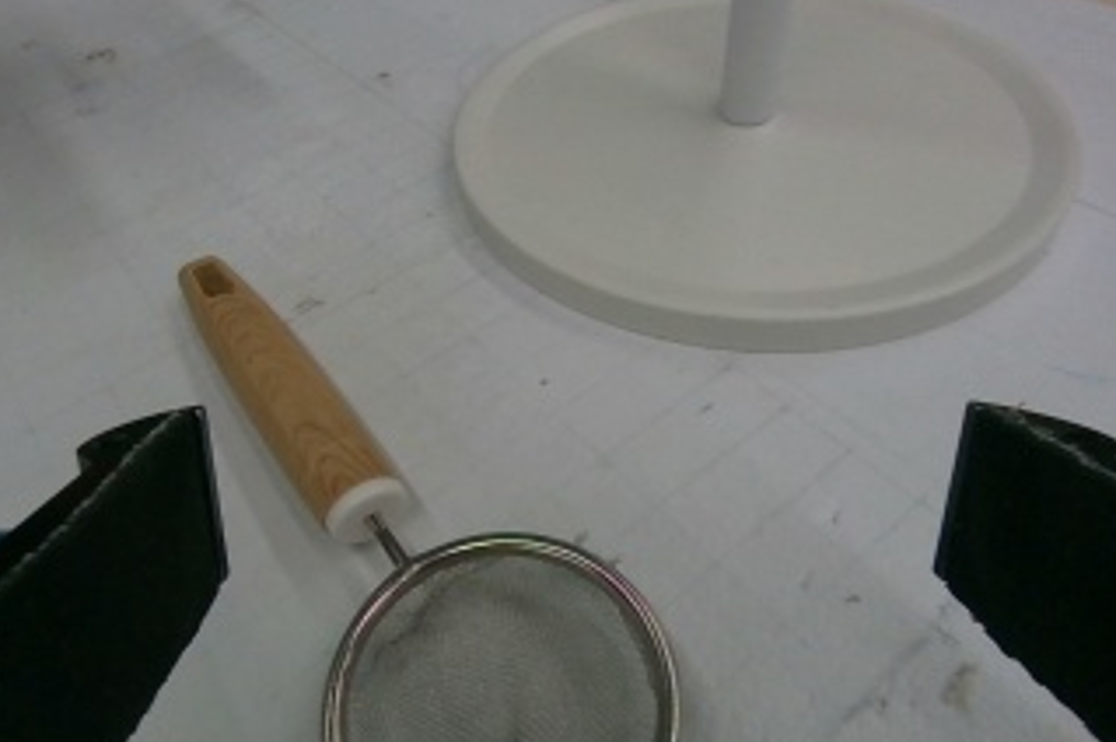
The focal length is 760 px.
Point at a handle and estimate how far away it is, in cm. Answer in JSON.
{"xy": [288, 404], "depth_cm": 19.2}
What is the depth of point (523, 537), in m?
0.178
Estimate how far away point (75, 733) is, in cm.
6.2
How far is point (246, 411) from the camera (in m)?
0.204
